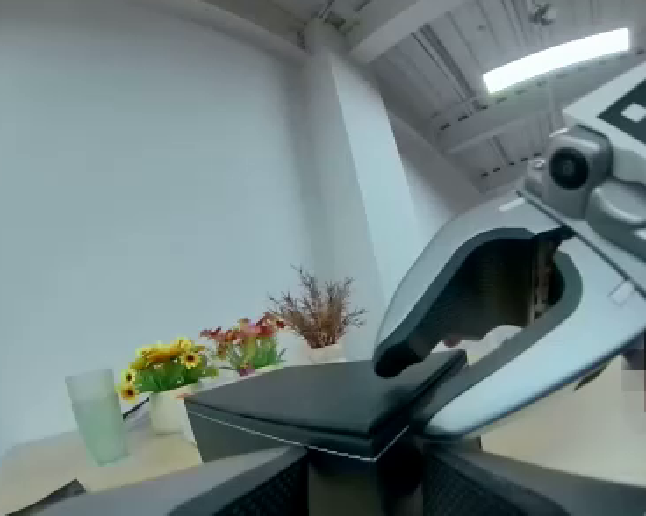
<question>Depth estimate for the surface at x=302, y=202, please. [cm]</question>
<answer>135.2 cm</answer>
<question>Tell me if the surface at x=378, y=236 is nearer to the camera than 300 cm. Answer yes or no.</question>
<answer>yes</answer>
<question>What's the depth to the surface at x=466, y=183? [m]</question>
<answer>3.534 m</answer>
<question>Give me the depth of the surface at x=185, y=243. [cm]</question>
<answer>94.5 cm</answer>
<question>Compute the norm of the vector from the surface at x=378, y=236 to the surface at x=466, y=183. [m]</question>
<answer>3.075 m</answer>
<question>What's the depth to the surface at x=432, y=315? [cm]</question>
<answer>11.5 cm</answer>
